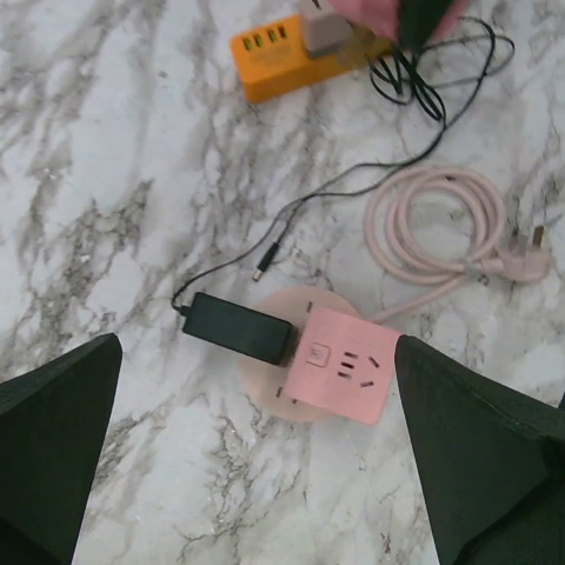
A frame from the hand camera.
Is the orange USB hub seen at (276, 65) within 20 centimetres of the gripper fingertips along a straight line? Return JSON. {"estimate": false}
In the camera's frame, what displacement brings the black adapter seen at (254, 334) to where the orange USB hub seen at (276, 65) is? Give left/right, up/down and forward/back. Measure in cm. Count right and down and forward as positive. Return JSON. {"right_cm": 1.3, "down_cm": -21.7, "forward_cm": 8.1}
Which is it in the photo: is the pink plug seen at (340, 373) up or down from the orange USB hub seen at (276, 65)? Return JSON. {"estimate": "down"}
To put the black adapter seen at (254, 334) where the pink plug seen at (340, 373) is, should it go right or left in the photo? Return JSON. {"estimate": "right"}
